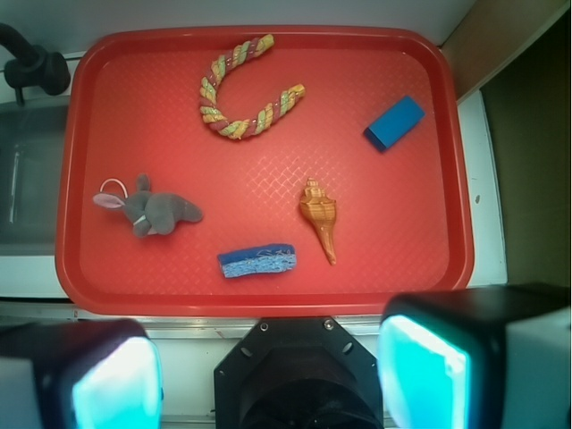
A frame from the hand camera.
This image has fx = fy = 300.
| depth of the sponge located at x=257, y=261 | 278 mm |
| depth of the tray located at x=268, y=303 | 279 mm |
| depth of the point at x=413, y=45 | 316 mm |
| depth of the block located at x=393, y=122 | 305 mm |
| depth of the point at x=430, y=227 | 303 mm |
